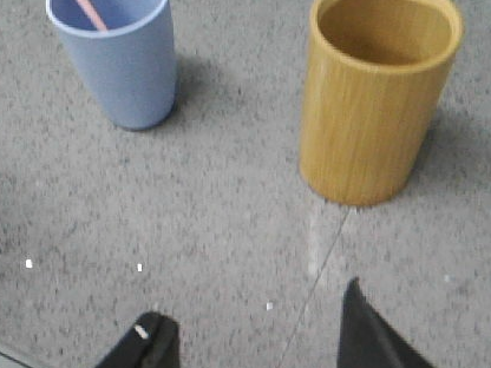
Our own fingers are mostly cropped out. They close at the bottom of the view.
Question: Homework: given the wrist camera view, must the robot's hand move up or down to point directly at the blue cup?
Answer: up

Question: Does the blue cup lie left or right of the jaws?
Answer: left

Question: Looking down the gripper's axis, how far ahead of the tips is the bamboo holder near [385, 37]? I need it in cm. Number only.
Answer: 27.4

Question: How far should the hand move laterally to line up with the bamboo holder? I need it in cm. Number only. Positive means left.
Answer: -8.2

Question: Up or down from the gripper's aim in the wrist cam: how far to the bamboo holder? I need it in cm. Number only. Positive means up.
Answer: 3.4

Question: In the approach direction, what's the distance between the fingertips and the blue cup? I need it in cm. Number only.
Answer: 28.1

